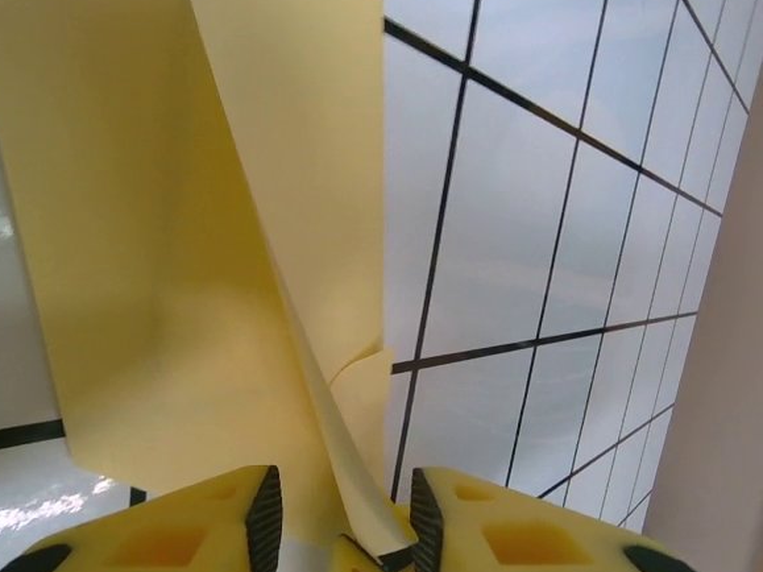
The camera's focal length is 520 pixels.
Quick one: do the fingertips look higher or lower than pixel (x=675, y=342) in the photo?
lower

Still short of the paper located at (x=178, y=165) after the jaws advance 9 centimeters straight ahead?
no

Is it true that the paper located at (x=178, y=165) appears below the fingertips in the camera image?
no

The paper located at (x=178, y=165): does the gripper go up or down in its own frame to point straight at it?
up

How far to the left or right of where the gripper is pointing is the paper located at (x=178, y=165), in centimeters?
left by 3.5 centimeters

